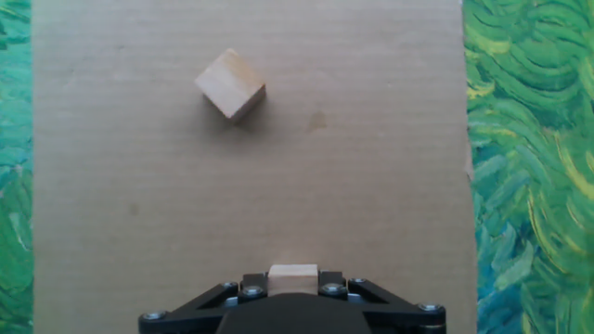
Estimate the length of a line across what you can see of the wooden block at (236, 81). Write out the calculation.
Real size ≈ 3.0 cm
Edge pixels: (214, 102), (250, 68)
Size in the image = √((250 − 214)² + (102 − 68)²) = 50 px
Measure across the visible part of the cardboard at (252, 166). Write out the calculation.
Real size ≈ 28.2 cm
Edge pixels: (35, 166), (463, 166)
Size in the image = 463 − 35 = 428 px
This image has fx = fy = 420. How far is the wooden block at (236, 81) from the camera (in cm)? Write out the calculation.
Depth = focal length × real size / size in the image = 420 × 3.0 / 50 = 25.2 cm
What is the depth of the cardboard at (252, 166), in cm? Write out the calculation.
Depth = focal length × real size / size in the image = 420 × 28.2 / 428 = 27.7 cm
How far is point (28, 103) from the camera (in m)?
0.27
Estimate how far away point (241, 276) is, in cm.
27.4
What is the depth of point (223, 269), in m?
0.27
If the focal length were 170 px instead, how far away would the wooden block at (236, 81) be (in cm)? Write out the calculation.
Depth = focal length × real size / size in the image = 170 × 3.0 / 50 = 10.2 cm
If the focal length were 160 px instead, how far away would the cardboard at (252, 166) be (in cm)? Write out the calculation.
Depth = focal length × real size / size in the image = 160 × 28.2 / 428 = 10.5 cm
